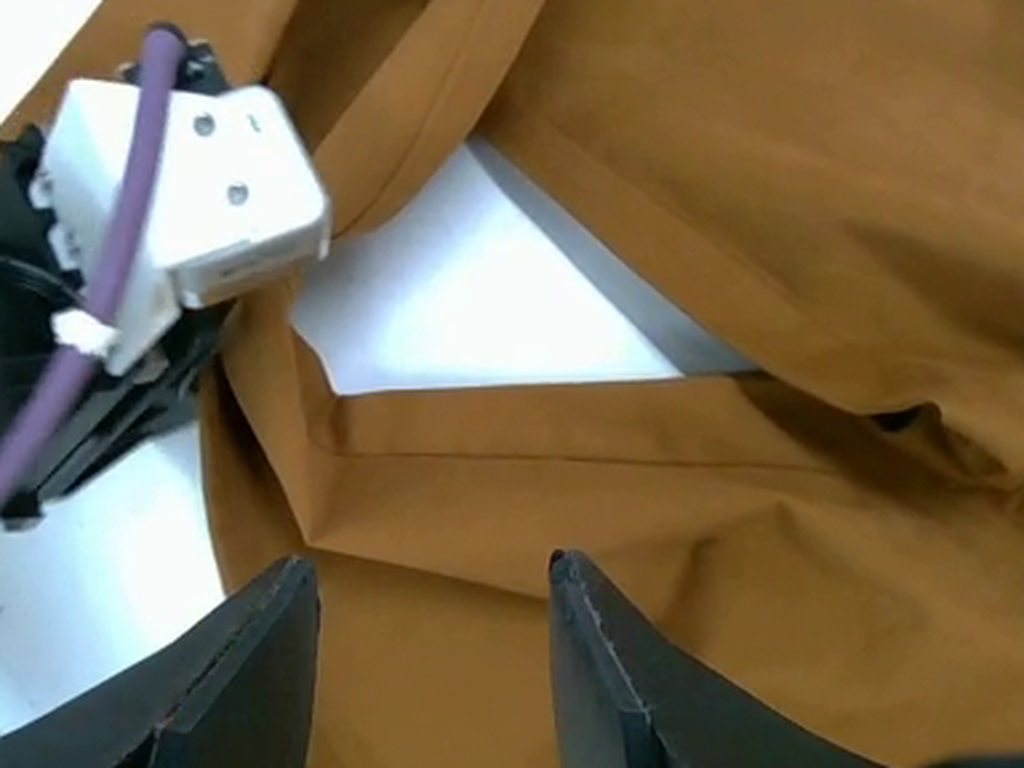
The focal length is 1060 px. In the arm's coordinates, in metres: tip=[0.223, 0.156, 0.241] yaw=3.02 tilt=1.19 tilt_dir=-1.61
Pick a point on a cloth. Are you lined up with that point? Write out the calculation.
Cloth: at (865, 142)
Going straight down, the gripper lands at: (587, 689)
Gap right in the picture ≈ 0.105 m
Gap up in the picture ≈ 0.175 m
Picture right, in the arm's axes = (cos(yaw), sin(yaw)) = (cos(3.02), sin(3.02)) = (-0.993, 0.121)
Picture up, in the arm's axes = (-sin(yaw), cos(yaw)) = (-0.121, -0.993)
Move = gap right * picture right + gap up * picture up = 0.105 * (-0.993, 0.121) + 0.175 * (-0.121, -0.993) = (-0.125, -0.161) m
New position = tip + move = (0.223, 0.156) + (-0.125, -0.161) = (0.098, -0.005) m
Distance to move = sqrt((-0.125)^2 + (-0.161)^2) = 0.204 m
Lined up (within 0.02 m)? 0.204 >= 0.02, so no
